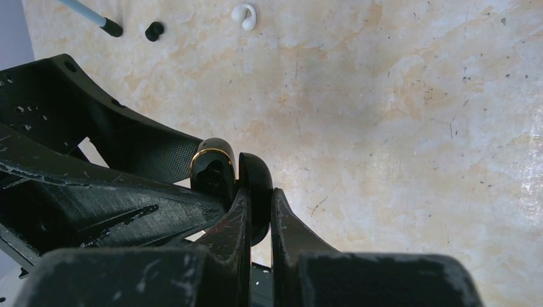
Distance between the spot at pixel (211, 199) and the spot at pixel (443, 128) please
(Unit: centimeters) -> 19.2
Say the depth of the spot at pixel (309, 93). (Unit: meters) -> 0.274
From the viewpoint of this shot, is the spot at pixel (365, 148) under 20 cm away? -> no
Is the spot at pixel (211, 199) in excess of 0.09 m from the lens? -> yes
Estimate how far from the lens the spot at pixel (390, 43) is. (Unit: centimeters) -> 22.8
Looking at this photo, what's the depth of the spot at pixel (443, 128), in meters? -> 0.221
